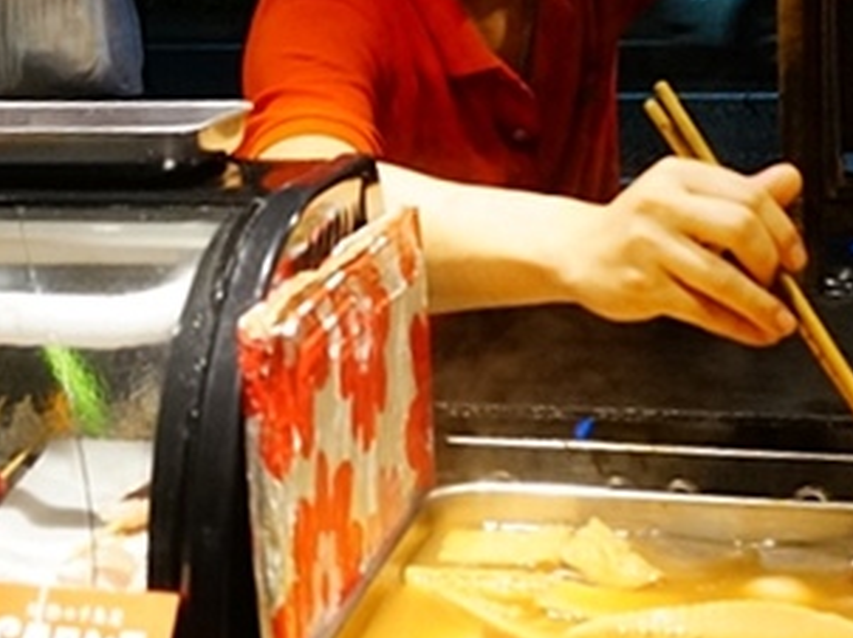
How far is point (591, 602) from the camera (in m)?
1.830
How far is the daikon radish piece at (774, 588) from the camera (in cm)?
185.0
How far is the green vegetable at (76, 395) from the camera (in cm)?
185.8
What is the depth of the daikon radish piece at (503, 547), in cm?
194.8
